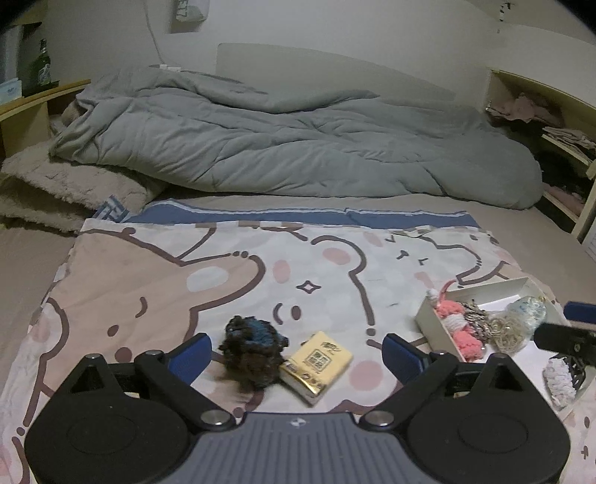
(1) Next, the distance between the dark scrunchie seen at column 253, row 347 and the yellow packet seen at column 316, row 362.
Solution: About 7.6cm, straight-line.
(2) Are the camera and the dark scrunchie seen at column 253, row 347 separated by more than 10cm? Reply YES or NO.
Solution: YES.
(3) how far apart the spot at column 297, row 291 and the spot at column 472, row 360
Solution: That's roughly 26.9cm.
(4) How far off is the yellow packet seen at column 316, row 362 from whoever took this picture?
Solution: It's 29.2cm away.
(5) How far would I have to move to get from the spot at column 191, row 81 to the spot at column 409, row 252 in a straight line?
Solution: Close to 78.8cm.
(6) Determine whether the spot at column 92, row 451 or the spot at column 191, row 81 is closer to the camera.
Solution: That's the spot at column 92, row 451.
